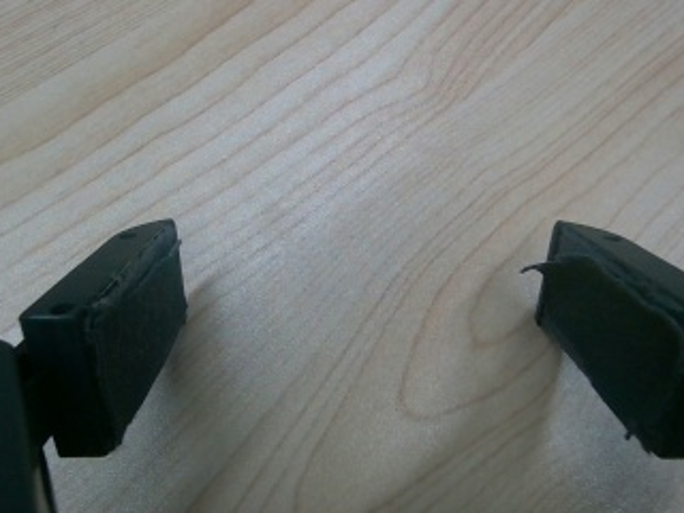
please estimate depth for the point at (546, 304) Maybe 10.1 centimeters.
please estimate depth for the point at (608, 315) Maybe 7.4 centimeters.
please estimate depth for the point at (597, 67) Maybe 13.9 centimeters.
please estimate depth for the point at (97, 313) Maybe 6.1 centimeters.
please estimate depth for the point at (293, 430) Maybe 9.4 centimeters.
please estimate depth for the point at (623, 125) Maybe 13.0 centimeters.
